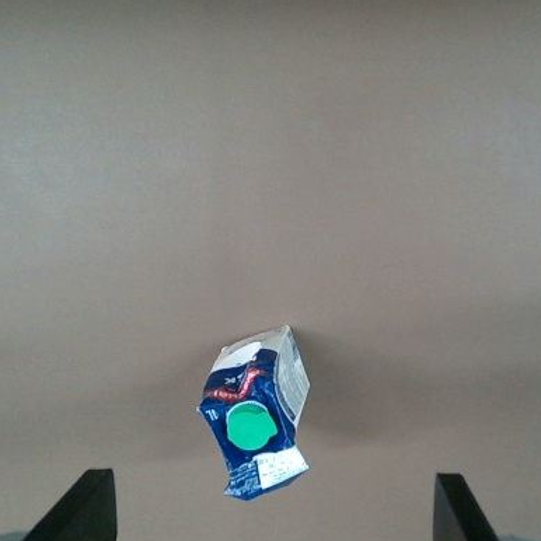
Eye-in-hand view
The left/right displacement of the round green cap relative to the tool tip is 3.2 cm to the left.
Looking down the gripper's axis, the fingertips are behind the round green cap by 20.9 cm.
